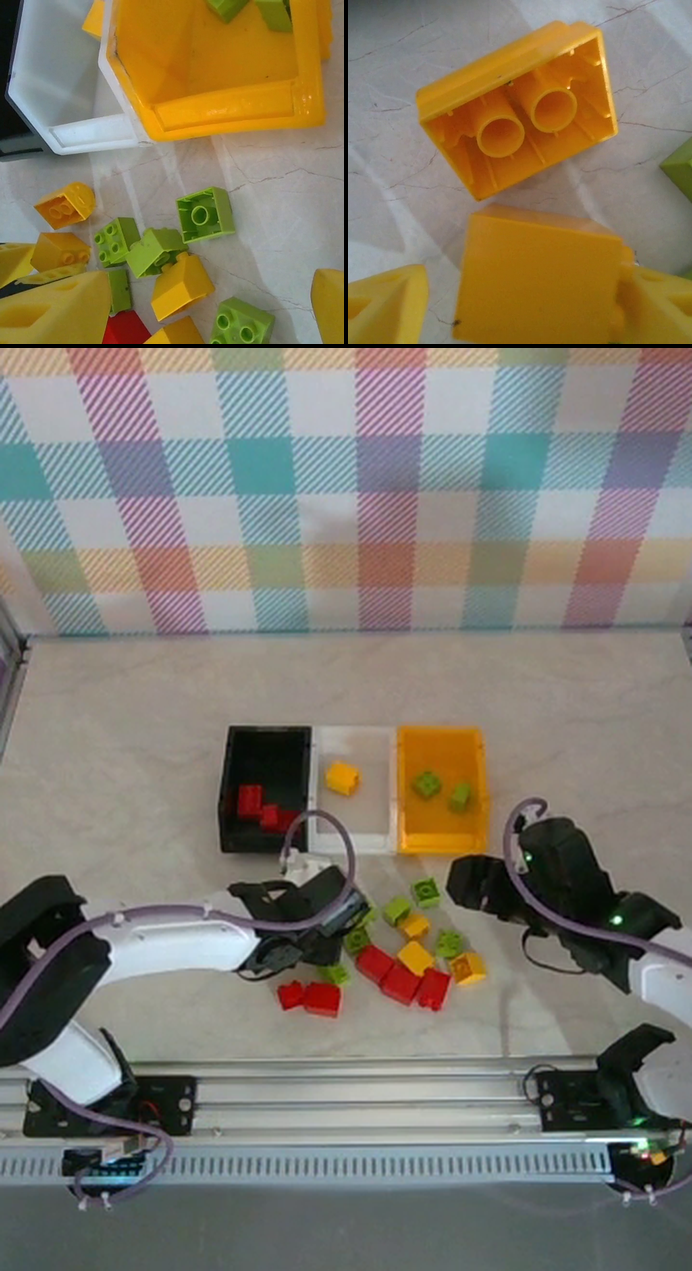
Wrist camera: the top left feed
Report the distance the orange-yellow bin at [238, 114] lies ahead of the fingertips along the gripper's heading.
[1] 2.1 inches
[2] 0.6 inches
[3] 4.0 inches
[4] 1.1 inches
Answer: [3] 4.0 inches
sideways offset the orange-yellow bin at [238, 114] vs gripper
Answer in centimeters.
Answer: Right 1.8 centimeters.
